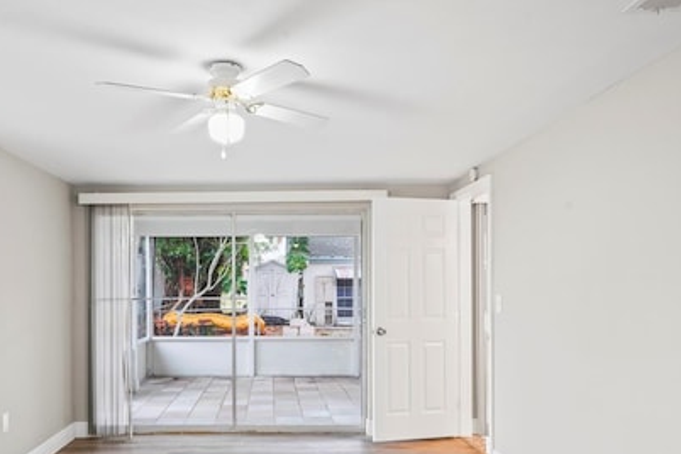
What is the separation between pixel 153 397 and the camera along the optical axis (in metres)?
5.43

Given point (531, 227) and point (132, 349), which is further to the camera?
point (132, 349)

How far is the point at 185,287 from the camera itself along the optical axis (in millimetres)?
5175

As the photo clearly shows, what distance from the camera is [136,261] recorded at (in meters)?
4.61

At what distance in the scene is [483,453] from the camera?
410 cm

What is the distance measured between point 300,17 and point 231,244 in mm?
3639

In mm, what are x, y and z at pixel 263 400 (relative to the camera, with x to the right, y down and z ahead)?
(-818, 1833, 5410)

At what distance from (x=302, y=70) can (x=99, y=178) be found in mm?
2991

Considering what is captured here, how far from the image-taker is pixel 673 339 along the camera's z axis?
7.42 feet

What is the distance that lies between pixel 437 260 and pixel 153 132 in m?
2.58

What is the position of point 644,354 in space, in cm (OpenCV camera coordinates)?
(129, 56, 241)

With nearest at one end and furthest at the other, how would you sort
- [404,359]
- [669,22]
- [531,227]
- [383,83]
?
[669,22], [383,83], [531,227], [404,359]

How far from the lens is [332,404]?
17.7 feet

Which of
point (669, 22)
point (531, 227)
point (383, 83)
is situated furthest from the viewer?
point (531, 227)

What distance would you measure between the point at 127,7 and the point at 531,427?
3.14 meters

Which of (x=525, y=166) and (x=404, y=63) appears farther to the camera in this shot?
(x=525, y=166)

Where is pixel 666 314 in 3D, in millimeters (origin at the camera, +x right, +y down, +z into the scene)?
(1307, 365, 2307)

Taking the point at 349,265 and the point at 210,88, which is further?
the point at 349,265

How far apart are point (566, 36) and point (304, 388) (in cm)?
463

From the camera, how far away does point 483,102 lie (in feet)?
9.26

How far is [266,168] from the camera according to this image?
13.3 ft

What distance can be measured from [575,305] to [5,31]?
9.43 feet

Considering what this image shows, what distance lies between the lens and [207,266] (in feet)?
17.0
